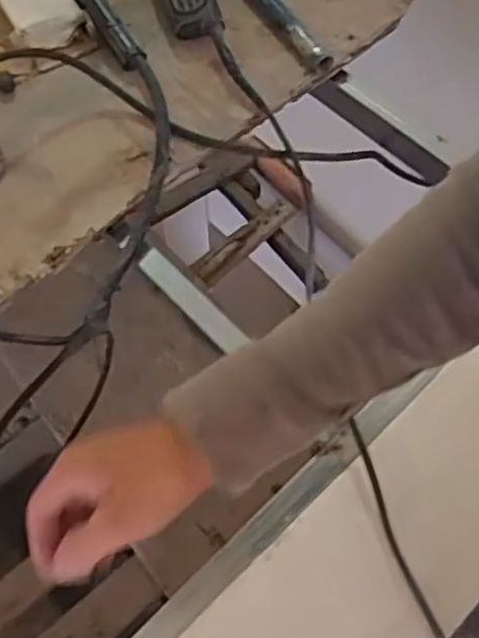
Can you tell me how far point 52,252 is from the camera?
71.1 cm

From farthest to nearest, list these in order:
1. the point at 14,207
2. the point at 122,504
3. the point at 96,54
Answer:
the point at 96,54, the point at 14,207, the point at 122,504

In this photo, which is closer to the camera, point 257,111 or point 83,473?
point 83,473

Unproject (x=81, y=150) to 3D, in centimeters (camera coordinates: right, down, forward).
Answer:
(-17.0, -18.2, 76.5)

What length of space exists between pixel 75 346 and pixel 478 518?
418 mm

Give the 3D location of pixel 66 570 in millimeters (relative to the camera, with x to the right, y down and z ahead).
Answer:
(-107, 153, 459)

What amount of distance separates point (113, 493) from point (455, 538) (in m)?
0.305

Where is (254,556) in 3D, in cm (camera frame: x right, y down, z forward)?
(1.1, 18.9, 60.4)

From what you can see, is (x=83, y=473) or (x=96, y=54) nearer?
(x=83, y=473)

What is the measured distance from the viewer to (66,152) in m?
0.763

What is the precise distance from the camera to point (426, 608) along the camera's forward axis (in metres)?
0.585

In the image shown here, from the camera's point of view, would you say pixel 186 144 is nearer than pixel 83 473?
No

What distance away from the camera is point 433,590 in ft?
1.938

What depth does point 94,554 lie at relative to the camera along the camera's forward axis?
0.448 m

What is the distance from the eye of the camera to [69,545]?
0.453 m

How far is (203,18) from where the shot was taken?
2.612 feet

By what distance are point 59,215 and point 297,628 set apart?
0.437 meters

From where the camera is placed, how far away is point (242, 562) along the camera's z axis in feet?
1.983

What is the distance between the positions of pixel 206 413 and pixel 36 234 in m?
0.363

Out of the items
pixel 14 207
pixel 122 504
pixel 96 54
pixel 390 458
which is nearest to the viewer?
pixel 122 504

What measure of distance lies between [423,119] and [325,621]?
2.481ft

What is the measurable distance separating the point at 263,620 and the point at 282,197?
1.164 m

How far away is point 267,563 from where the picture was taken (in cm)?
60.0
